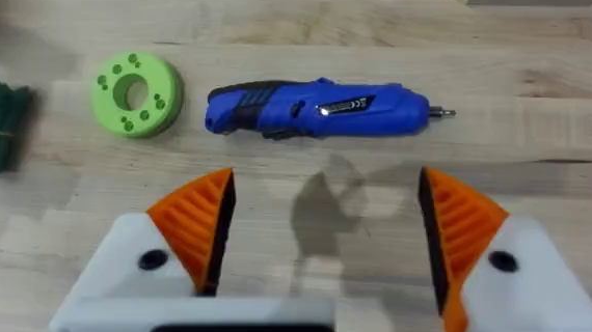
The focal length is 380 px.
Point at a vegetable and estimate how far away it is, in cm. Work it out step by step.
Pixel: (2, 122)
Endpoints: (2, 171), (11, 87)
Apparent size = √((11 - 2)² + (171 - 87)²) = 84 px
Real size ≈ 8.9 cm
Distance from the camera = focal length · real size / apparent size = 380 · 8.9 / 84 = 40.3 cm
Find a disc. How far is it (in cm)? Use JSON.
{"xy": [137, 94], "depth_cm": 39.5}
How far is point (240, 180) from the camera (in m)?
0.376
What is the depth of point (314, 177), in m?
0.368
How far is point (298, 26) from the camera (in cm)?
38.4
